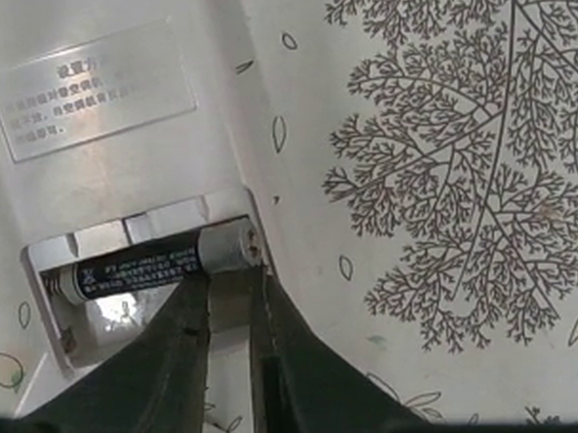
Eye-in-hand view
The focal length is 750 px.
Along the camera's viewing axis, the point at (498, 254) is 16.7 centimeters out.
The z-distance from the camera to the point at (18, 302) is 16.7 centimeters.
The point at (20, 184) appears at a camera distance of 14.4 centimeters.
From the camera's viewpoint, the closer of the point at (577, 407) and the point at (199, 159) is the point at (199, 159).
